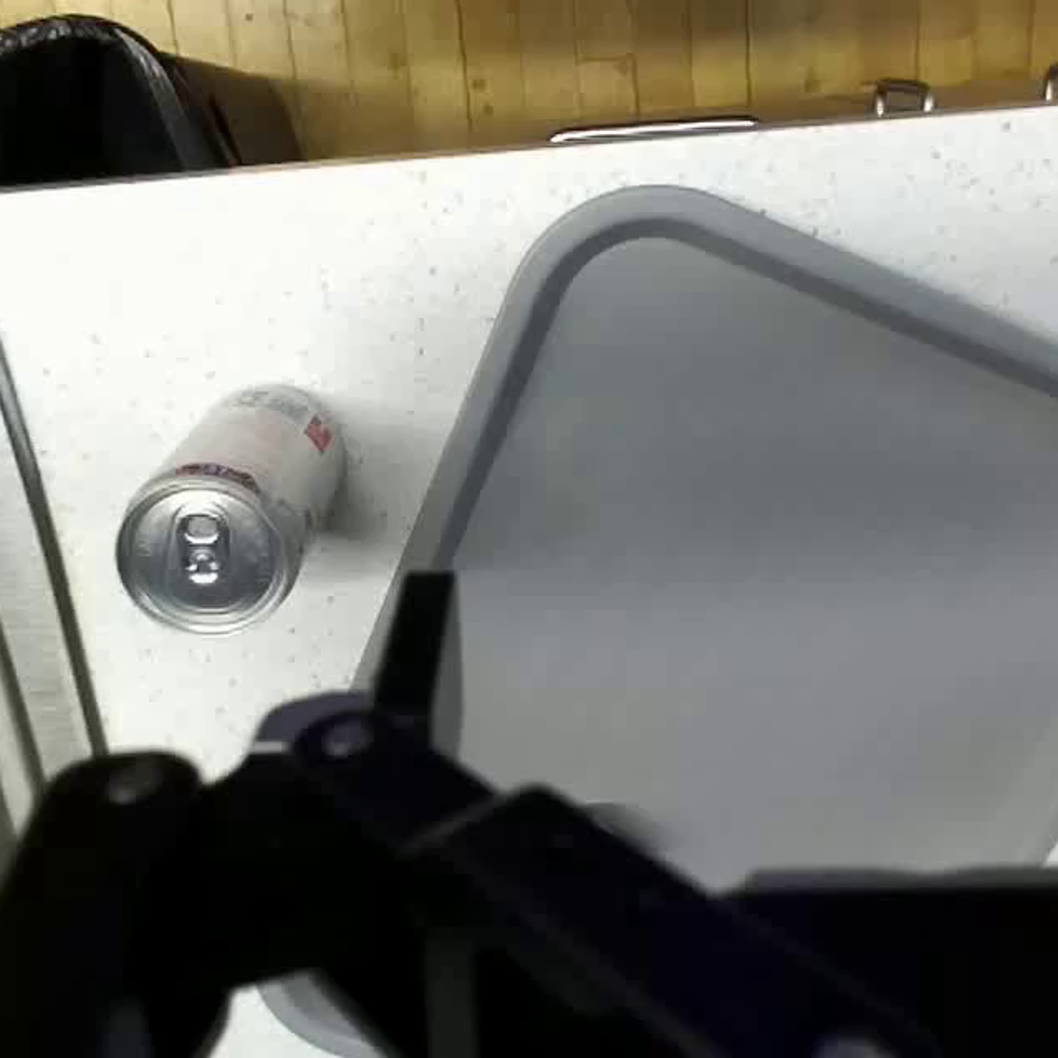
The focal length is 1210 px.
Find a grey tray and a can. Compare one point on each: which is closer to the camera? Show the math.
Grey tray: pixel (800, 492), depth ≈ 48.0 cm
Can: pixel (226, 512), depth ≈ 37.1 cm
Depths: 37.1 < 48.0
Closer to the camera: can
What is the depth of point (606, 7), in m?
1.231
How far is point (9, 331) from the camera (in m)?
0.457
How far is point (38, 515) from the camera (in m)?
0.481
